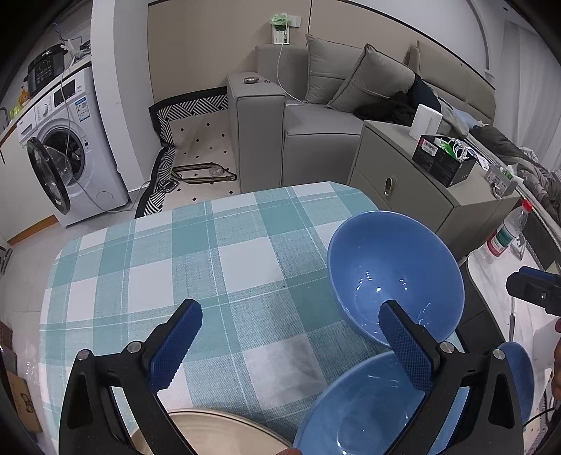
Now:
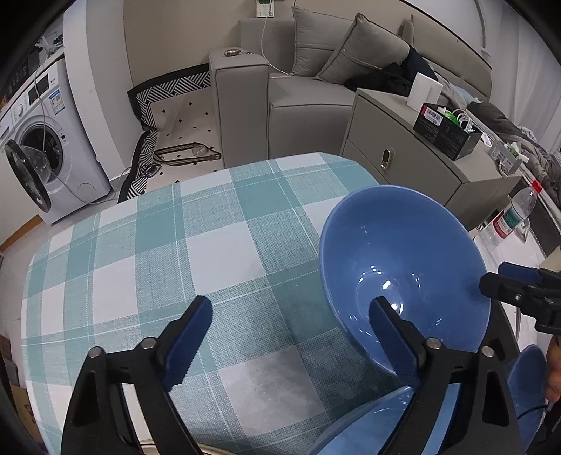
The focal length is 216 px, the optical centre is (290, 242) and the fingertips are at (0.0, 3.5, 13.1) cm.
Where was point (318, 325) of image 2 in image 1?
[326, 318]
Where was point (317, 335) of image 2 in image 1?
[323, 326]
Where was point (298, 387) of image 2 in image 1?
[307, 368]
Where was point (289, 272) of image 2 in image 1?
[303, 277]
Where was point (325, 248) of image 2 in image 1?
[331, 259]
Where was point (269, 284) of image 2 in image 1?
[287, 286]
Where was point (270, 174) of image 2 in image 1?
[288, 199]
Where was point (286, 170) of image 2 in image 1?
[301, 197]
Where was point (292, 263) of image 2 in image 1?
[305, 270]
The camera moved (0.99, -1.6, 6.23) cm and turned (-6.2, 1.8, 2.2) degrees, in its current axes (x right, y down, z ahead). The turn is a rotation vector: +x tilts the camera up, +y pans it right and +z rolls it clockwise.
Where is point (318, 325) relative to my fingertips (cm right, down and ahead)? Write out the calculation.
In image 1: (326, 318)
Lens distortion: small
Corrected for the turn = (326, 318) rotated by (6.2, -1.8, -2.2) degrees = (320, 291)
Disparity in y = 291 - 325 = -34 px
Pixels from centre = 291 - 242 = 49 px
Depth = (focal length · move down - pixels from centre · move ahead) / disparity = (216 · (-1.6) - 49 · 6.23) / (-34) = (-345.6 - 305.27) / (-34) = -650.87 / (-34) = 19.1 cm
Right of the camera ≈ 2.6 cm
Down from the camera ≈ 7.8 cm
From the fingertips = (right, down, depth) - fingertips = (2.6, 7.8, 19.1) - (0.0, 3.5, 13.1) = (2.6, 4.3, 6.0) cm
If I closed now, would that point be between the fingertips? no
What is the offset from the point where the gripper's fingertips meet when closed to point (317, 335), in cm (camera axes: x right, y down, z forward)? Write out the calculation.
In image 1: (323, 326)
Lens distortion: small
Corrected for the turn = (323, 326) rotated by (6.2, -1.8, -2.2) degrees = (318, 299)
Disparity in y = 299 - 335 = -36 px
Pixels from centre = 299 - 242 = 57 px
Depth = (focal length · move down - pixels from centre · move ahead) / disparity = (216 · (-1.6) - 57 · 6.23) / (-36) = (-345.6 - 355.11) / (-36) = -700.71 / (-36) = 19.5 cm
Right of the camera ≈ 2.6 cm
Down from the camera ≈ 9.1 cm
From the fingertips = (right, down, depth) - fingertips = (2.6, 9.1, 19.5) - (0.0, 3.5, 13.1) = (2.6, 5.6, 6.4) cm
If I closed now, would that point be between the fingertips? no
